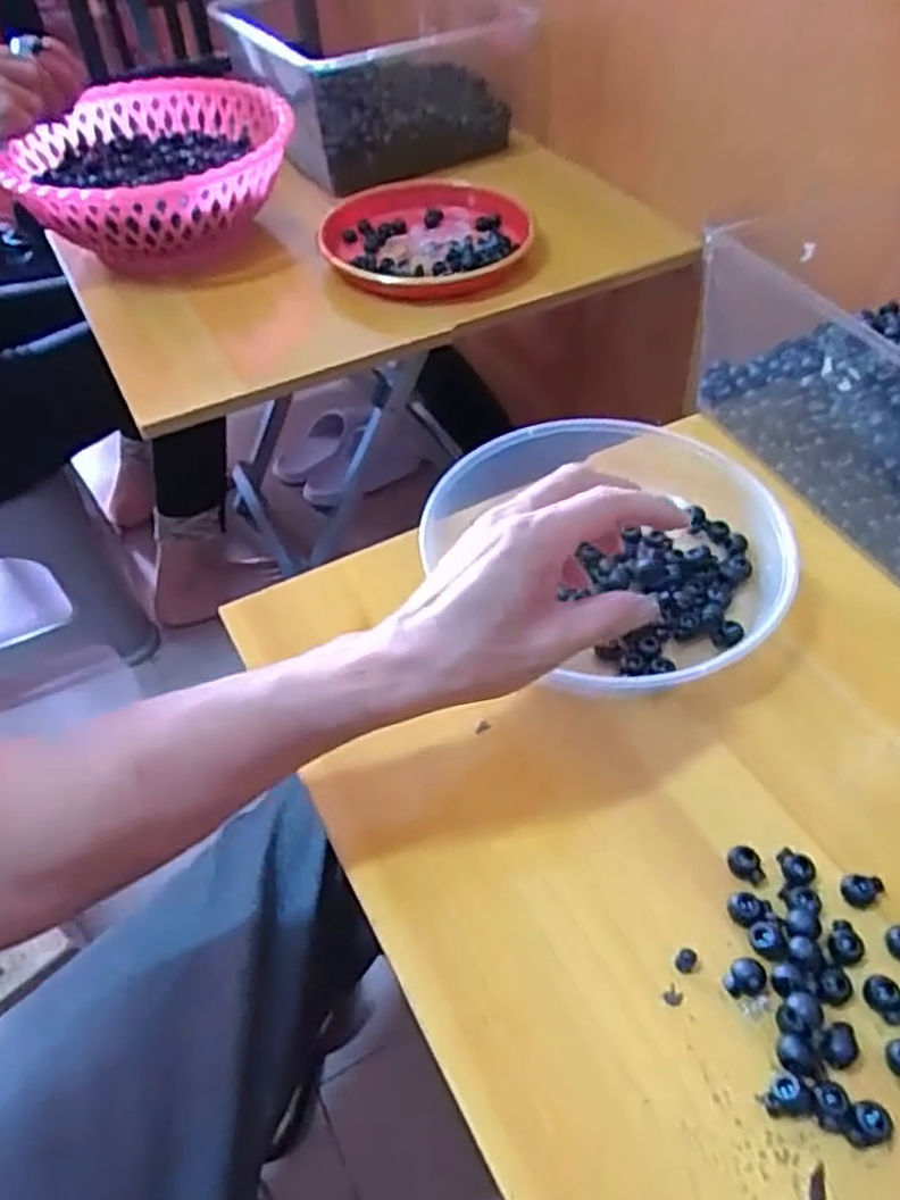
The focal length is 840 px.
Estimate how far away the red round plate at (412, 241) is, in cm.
88.3
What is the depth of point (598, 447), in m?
0.517
